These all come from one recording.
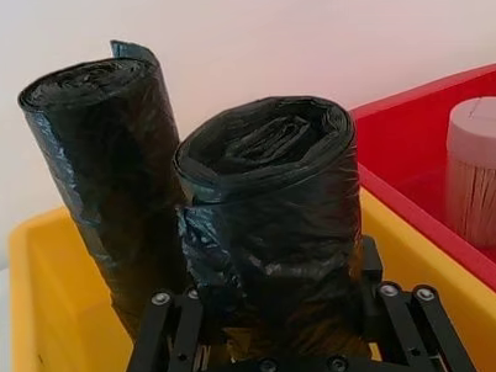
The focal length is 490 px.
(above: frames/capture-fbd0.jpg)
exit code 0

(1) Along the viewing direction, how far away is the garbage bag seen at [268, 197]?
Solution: Approximately 0.124 m.
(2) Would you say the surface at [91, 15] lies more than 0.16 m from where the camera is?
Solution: Yes.
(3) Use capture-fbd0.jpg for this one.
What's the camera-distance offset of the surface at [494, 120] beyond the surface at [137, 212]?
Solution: Approximately 0.092 m.
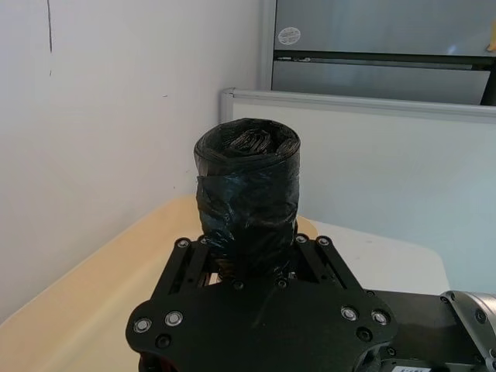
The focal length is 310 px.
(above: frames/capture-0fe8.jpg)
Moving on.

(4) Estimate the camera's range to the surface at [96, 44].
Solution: Approximately 0.363 m.
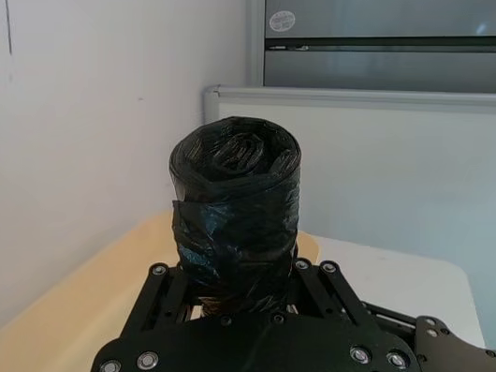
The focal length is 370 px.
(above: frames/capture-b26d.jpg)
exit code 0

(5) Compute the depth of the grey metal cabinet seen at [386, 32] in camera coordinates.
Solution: Approximately 1.012 m.
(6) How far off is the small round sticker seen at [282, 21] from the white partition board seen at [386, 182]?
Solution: Approximately 0.583 m.
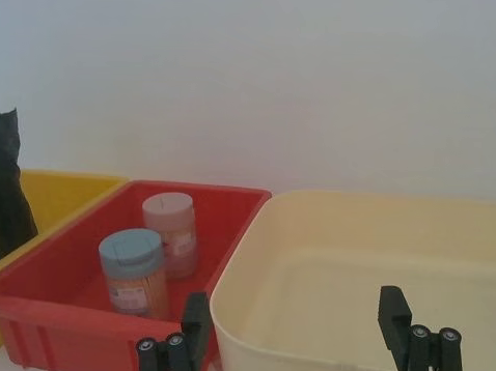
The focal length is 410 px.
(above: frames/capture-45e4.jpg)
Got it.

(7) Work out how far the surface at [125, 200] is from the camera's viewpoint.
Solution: Approximately 0.471 m.
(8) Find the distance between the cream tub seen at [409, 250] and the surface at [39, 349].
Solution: Approximately 0.353 m.
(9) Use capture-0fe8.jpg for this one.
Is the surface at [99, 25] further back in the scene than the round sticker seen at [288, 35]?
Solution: No.
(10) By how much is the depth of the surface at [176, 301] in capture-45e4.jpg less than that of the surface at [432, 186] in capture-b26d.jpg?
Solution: 0.356 m.
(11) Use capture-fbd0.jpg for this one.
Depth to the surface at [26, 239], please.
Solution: Approximately 0.307 m.
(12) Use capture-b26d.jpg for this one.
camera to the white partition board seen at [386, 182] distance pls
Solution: Approximately 0.757 m.
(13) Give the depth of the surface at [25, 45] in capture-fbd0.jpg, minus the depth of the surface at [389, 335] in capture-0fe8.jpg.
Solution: 0.212 m.
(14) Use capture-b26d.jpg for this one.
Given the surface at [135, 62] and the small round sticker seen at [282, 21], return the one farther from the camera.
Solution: The small round sticker seen at [282, 21].
